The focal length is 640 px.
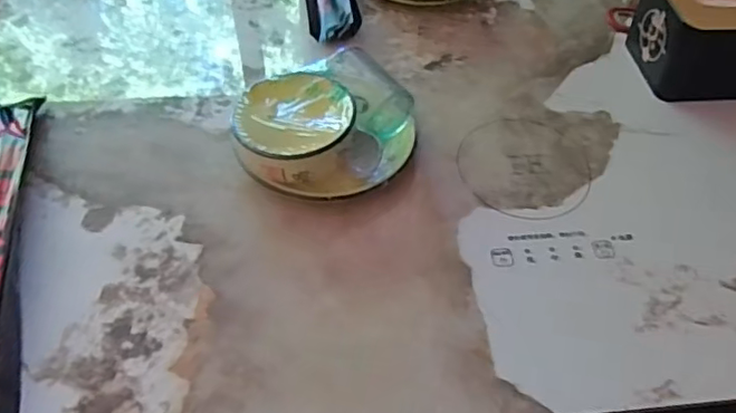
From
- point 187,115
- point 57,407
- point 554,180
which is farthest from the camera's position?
point 187,115

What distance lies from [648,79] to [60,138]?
0.546m

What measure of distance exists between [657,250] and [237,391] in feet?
1.067

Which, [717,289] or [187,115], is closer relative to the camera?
[717,289]

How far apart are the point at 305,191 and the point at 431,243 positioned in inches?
4.11

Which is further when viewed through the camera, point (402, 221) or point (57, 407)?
point (402, 221)

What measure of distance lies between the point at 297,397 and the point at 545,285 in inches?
7.59

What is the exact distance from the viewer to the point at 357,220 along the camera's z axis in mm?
501

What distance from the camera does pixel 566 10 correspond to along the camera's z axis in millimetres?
693

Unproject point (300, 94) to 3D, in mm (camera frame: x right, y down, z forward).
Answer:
(-54, -91, 516)

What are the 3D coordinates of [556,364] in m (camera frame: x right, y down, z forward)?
(0.127, 0.105, 0.424)

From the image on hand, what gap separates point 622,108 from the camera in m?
0.588

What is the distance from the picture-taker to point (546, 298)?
45.6 centimetres

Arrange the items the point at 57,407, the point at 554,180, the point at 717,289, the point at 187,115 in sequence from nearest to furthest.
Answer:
the point at 57,407
the point at 717,289
the point at 554,180
the point at 187,115

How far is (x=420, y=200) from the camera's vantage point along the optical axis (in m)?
0.515

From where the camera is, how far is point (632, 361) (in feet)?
1.386

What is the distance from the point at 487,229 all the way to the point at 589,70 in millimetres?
239

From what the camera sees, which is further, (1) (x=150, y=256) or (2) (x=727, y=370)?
(1) (x=150, y=256)

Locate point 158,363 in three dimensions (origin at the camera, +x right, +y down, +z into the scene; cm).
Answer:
(-13.5, 10.1, 42.9)

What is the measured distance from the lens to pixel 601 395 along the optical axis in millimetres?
409

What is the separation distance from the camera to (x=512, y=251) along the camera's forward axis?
0.484m

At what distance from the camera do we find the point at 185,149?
549 mm

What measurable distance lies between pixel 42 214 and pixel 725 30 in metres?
0.594
